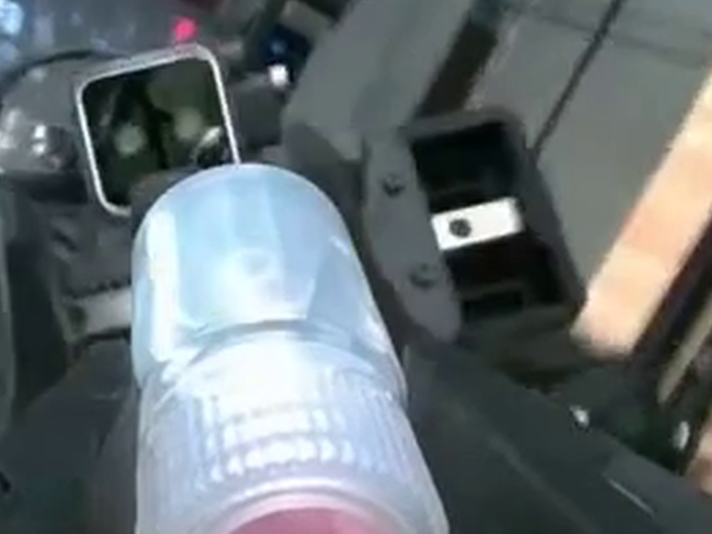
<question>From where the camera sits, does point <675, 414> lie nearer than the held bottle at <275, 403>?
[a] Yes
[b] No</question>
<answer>b</answer>
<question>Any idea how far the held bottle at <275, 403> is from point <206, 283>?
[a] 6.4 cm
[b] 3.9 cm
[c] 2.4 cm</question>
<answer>c</answer>
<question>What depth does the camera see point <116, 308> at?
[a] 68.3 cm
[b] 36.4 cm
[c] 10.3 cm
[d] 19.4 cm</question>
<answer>d</answer>
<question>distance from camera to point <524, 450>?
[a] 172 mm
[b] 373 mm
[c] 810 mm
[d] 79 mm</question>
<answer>d</answer>
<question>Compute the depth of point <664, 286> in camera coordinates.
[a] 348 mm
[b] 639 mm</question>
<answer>b</answer>
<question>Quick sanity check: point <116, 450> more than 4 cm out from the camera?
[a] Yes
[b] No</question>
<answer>a</answer>
